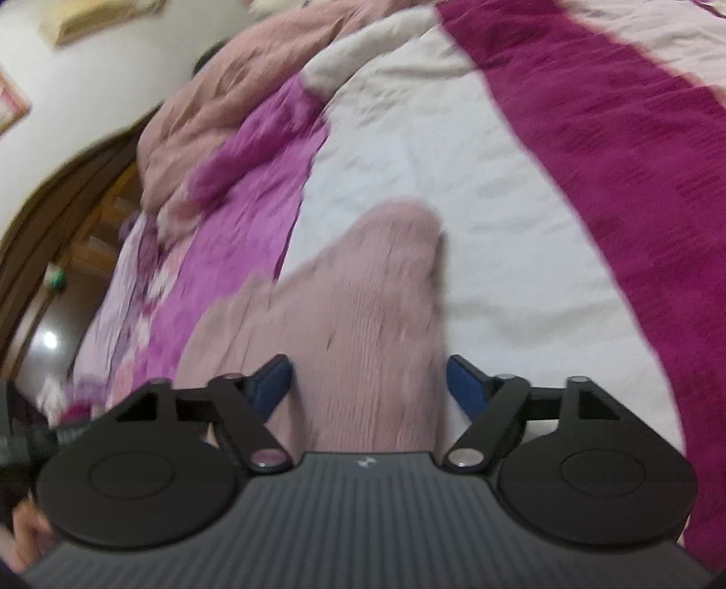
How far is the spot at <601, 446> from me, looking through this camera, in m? 0.050m
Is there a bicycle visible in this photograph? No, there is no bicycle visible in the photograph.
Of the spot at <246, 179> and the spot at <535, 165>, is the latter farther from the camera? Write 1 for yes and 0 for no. 0
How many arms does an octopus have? Eight arms
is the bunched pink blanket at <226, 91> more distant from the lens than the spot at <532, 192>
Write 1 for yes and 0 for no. 1
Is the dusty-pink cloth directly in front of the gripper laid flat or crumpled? The dusty-pink cloth is crumpled.
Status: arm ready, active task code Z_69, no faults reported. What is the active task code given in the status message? Z_69
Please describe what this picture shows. The picture shows a black gripper in front of a crumpled dusty-pink cloth, which rests on a surface covered with white and magenta striped fabric.
